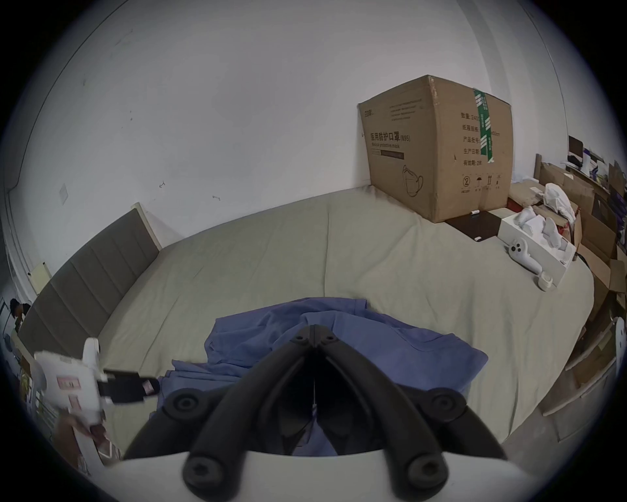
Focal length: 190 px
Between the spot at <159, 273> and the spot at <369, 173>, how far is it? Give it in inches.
Somewhere around 50 in.

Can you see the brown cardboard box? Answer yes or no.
Yes

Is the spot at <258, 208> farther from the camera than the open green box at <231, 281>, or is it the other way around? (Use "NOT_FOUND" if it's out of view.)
NOT_FOUND

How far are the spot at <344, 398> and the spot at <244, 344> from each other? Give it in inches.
roughly 12 in

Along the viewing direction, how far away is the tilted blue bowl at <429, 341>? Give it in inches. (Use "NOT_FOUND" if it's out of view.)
NOT_FOUND

